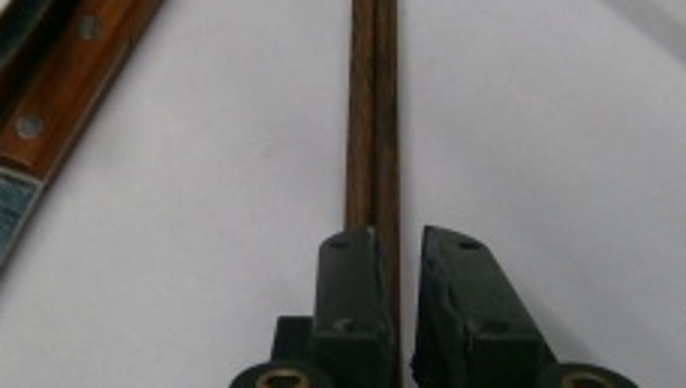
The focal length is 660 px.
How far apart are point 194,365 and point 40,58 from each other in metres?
0.08

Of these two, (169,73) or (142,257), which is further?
(169,73)

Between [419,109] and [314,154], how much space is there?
2.6 centimetres

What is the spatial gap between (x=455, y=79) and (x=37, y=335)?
105 millimetres

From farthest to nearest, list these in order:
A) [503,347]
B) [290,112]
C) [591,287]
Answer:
[290,112] > [591,287] > [503,347]

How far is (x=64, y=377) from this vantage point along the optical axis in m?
0.12

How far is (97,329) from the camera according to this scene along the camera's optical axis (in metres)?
0.13

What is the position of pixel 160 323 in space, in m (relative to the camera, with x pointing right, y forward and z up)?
(-0.036, 0.128, -0.026)

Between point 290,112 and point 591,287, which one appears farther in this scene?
point 290,112

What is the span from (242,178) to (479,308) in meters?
0.08

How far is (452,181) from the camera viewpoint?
0.457ft

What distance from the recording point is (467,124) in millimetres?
145

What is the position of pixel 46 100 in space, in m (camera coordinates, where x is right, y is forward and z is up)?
(-0.065, 0.143, 0.020)

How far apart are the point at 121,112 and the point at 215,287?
1.95 inches

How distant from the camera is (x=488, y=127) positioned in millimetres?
145

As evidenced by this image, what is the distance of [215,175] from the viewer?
0.468 feet

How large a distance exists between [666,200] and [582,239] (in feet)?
0.07

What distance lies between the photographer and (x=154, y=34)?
0.16 meters

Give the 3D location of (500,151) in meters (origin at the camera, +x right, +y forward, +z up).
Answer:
(0.034, 0.142, 0.009)

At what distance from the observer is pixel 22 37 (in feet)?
0.44

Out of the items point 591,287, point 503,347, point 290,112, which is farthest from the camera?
point 290,112

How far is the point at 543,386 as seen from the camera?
0.07 m
